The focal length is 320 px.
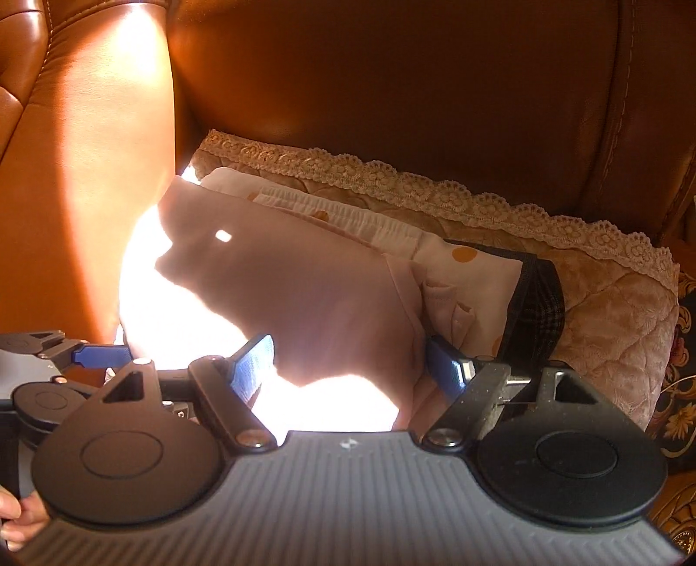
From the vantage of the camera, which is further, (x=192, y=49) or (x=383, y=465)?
(x=192, y=49)

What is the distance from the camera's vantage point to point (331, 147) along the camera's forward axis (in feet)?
0.885

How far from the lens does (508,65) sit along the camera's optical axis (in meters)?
0.160

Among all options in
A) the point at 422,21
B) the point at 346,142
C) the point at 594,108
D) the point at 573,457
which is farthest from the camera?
the point at 346,142

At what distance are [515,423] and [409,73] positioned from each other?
22.2 centimetres

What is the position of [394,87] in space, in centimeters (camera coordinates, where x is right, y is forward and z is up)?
(3.1, 20.9, 13.3)

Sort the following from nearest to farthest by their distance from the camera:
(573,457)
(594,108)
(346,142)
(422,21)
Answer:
(573,457), (594,108), (422,21), (346,142)

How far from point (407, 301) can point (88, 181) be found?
13.94 inches

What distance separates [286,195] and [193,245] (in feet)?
0.252

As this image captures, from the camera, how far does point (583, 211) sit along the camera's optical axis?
186 millimetres

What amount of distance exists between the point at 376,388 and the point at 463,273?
0.072 metres

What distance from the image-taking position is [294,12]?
0.690 ft

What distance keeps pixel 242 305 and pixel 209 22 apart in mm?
314

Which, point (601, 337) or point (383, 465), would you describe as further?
point (601, 337)

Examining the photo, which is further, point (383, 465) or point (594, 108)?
point (594, 108)

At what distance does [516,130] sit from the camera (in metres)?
0.182

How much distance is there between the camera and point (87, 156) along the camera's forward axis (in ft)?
0.828

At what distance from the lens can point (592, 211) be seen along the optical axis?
0.182 m

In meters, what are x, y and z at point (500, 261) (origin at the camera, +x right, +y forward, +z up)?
(0.078, 0.159, 0.004)

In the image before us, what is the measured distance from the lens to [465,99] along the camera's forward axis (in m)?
0.188

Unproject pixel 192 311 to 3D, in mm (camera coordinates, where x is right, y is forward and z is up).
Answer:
(-96, 176, -25)

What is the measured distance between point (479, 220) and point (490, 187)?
2.7 centimetres

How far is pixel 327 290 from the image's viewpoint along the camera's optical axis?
17.1 centimetres
